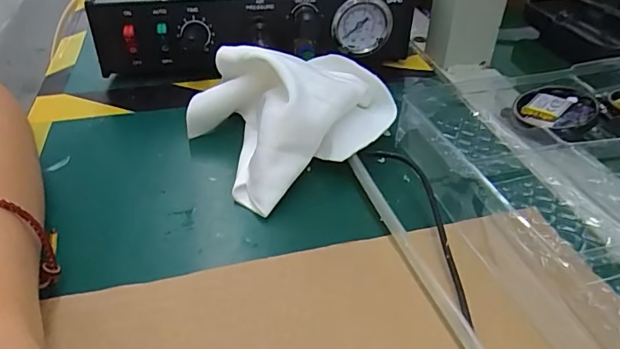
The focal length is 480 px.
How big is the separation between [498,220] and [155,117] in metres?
0.228

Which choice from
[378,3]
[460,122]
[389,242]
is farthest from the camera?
[378,3]

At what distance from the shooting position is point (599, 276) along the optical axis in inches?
8.59

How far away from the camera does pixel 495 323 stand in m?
0.196

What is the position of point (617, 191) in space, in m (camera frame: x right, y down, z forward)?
(0.159, 0.009, 0.267)

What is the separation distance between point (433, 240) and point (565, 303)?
58 mm

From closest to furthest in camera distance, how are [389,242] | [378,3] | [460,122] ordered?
[389,242], [460,122], [378,3]

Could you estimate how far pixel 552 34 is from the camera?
0.442 metres

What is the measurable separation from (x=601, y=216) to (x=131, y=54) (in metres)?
0.313

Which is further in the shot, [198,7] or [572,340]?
[198,7]

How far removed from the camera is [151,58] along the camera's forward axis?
1.164 feet

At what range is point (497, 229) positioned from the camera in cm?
23.8

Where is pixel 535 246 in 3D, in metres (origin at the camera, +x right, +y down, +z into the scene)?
(0.101, 0.033, 0.227)

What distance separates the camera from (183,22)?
344 mm

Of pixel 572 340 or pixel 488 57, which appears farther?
pixel 488 57

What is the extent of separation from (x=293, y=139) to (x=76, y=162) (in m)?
0.144

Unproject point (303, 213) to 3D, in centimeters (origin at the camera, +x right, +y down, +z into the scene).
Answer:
(-0.4, 2.1, 25.7)

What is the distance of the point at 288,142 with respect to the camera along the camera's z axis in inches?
9.84

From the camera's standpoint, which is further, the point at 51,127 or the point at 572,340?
the point at 51,127

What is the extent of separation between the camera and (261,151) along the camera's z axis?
0.824 ft

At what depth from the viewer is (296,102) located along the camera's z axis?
0.820ft

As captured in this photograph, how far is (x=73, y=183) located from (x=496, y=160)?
0.248 meters

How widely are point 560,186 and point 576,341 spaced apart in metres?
0.099
